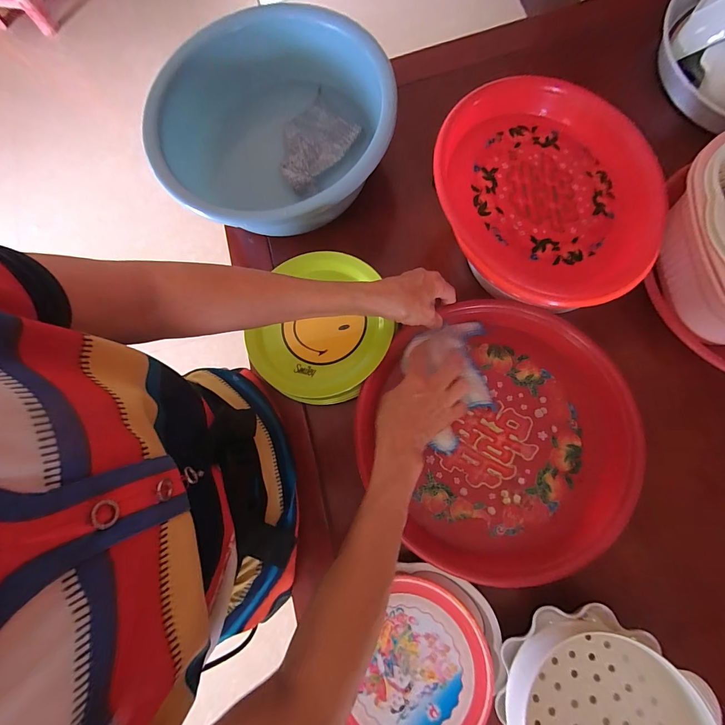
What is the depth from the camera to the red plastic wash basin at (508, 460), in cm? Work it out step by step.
Opposite edges: (355, 444), (646, 444)
Real size across the view ≈ 35.1 cm
Size in pixels = 646 - 355 = 291 px
Focal length ≈ 340 px
Depth = focal length · real size / size in pixels = 340 · 35.1 / 291 = 41.0 cm
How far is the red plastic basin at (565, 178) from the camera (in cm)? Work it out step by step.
Opposite edges: (436, 192), (666, 192)
Real size across the view ≈ 24.9 cm
Size in pixels = 666 - 436 = 230 px
Depth = focal length · real size / size in pixels = 340 · 24.9 / 230 = 36.8 cm
